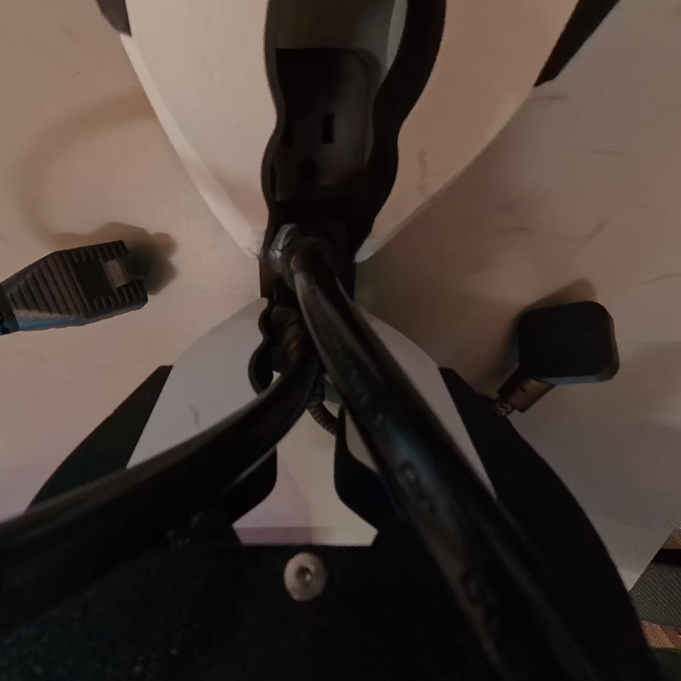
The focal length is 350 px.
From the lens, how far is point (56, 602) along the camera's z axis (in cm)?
4.0

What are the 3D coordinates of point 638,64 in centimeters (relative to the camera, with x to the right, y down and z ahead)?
(10.5, -9.9, 13.6)

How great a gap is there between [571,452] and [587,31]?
22.4 cm

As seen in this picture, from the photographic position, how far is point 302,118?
0.376 feet

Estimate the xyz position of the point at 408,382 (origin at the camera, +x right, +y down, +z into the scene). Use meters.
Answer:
(0.012, 0.008, 0.069)

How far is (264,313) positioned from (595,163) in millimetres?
145

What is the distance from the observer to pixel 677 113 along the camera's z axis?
144 millimetres

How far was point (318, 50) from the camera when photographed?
0.352ft

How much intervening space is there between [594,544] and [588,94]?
0.15m

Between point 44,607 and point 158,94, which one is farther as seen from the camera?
point 158,94

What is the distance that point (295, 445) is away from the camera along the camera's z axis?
0.697 ft

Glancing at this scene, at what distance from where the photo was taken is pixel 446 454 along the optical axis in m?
0.07

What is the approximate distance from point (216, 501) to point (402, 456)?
0.112 feet

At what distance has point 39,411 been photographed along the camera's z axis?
18.8 centimetres

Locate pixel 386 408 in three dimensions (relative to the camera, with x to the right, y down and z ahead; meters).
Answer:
(0.008, 0.012, 0.064)

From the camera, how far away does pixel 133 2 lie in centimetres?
4.9

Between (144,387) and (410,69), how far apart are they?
0.296 feet

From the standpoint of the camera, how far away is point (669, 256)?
0.564ft
